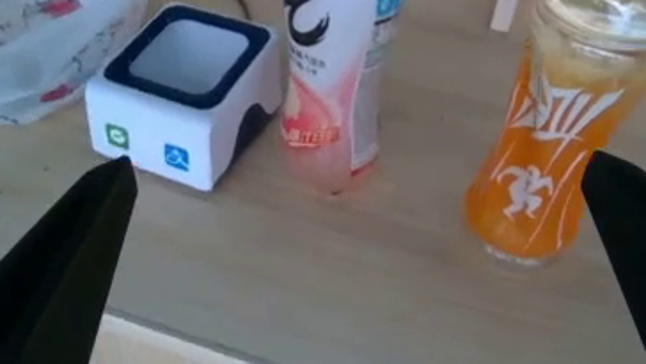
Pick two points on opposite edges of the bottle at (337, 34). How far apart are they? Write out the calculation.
Actual size ≈ 5.7 cm
Edge pixels: (287, 34), (392, 35)
Size in the image = √((392 - 287)² + (35 - 34)²) = 105 px
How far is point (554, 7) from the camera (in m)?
0.265
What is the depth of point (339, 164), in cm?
37.0
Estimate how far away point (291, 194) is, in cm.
39.8
